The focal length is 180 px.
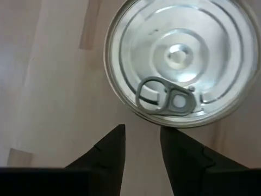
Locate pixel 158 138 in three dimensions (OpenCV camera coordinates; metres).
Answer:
(0.021, 0.032, 0.137)

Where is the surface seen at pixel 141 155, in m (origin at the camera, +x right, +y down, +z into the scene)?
(0.008, 0.045, 0.138)

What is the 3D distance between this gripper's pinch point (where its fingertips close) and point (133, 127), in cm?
3.2

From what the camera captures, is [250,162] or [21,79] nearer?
[250,162]

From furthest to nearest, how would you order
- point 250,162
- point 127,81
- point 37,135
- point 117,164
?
point 37,135 > point 250,162 > point 127,81 > point 117,164

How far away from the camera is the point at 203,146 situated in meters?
0.075

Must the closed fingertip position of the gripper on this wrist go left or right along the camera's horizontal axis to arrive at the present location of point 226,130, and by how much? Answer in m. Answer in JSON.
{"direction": "right", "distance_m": 0.064}

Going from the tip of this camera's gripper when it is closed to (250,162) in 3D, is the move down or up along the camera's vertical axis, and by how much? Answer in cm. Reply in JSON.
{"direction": "down", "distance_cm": 2.7}

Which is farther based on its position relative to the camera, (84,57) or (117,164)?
(84,57)

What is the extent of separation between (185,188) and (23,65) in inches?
6.30

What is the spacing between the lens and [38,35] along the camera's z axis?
15.7 centimetres

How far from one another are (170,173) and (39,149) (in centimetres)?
11.4

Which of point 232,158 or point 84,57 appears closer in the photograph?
point 232,158

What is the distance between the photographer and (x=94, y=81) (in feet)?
0.483

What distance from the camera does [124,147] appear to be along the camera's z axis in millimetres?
94

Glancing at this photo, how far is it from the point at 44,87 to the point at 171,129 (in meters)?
0.115

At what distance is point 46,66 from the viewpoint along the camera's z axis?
0.153 meters

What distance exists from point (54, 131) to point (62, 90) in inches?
1.41

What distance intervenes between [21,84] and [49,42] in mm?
45

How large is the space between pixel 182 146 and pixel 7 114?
6.05 inches

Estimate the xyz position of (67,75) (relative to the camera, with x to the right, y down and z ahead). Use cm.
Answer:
(-5.4, -2.0, 15.0)

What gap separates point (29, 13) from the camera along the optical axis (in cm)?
16.0

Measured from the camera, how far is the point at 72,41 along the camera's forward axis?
6.01 inches

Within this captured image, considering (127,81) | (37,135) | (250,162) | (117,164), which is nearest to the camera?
(117,164)

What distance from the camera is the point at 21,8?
0.161m

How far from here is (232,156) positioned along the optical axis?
0.130m

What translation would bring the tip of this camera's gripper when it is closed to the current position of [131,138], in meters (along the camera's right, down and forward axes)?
(-0.008, 0.012, 0.030)
